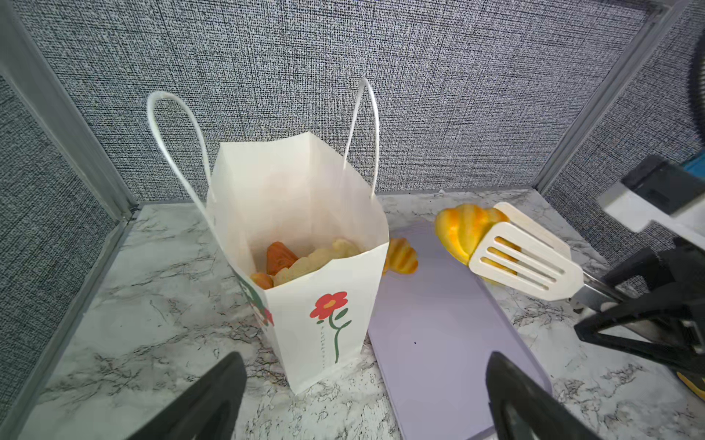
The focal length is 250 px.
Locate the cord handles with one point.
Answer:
(172,144)

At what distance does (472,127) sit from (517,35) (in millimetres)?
193

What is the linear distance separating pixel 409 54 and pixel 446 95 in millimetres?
135

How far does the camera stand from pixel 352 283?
0.222 meters

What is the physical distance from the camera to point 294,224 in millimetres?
420

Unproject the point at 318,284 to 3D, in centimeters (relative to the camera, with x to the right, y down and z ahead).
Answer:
(-3.3, 4.5, 19.5)

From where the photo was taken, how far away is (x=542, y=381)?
0.406 meters

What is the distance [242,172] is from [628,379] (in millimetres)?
704

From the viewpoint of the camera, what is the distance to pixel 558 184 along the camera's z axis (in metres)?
0.782

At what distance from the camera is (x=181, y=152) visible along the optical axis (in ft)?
1.754

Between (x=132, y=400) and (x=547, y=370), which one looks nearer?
(x=132, y=400)

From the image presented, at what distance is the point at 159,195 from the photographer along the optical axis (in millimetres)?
579

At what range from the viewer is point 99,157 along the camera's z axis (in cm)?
48.7

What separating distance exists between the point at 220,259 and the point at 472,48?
2.173 feet

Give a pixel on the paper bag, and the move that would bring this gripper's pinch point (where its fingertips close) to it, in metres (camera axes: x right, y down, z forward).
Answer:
(324,331), offset (-0.038, 0.055, 0.162)

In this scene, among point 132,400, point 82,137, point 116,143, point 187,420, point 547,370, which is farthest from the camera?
point 116,143

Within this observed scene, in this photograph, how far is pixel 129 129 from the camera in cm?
48.3

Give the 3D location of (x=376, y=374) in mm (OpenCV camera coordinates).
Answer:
(24, 219, 382)

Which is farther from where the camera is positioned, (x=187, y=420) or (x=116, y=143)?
(x=116, y=143)
